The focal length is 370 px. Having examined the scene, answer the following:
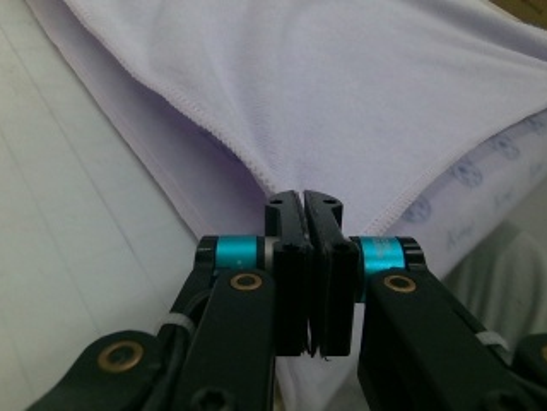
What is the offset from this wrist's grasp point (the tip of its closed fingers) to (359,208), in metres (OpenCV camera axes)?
(0.027, -0.005, 0.036)

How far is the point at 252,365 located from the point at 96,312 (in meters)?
0.078

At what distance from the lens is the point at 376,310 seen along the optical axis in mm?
68

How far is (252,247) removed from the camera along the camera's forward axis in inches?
3.30

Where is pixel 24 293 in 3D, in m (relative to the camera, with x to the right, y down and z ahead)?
(-0.074, 0.026, 0.107)

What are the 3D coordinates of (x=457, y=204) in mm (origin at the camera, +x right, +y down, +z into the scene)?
(89, 0, 181)

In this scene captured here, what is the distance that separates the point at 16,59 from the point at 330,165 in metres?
0.151

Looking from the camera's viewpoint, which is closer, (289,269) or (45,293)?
(289,269)

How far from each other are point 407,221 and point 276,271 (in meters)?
0.102

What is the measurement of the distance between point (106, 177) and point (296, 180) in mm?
74

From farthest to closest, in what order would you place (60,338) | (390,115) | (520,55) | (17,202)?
(520,55) > (390,115) > (17,202) > (60,338)

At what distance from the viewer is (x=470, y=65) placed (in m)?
0.259

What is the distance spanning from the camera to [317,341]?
0.082 meters

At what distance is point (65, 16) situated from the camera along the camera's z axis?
7.64 inches

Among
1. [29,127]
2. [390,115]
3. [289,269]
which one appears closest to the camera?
[289,269]

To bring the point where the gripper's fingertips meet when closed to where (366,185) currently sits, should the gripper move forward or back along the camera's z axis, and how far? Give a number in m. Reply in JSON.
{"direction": "forward", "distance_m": 0.050}

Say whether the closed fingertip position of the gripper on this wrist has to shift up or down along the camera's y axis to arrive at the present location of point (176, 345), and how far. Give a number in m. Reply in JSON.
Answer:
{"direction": "down", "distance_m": 0.017}

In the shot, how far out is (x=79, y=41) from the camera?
184 millimetres

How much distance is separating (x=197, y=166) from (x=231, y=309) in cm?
9.7

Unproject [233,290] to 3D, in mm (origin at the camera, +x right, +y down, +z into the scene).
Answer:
(-7, 16, 68)

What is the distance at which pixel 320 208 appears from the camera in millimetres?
96

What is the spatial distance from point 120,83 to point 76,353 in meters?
0.123

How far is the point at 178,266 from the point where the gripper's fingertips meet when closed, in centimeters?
4.5

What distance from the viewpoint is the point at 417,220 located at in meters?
0.166

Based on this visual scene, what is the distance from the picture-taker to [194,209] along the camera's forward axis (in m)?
0.133

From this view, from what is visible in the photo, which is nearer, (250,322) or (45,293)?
(250,322)
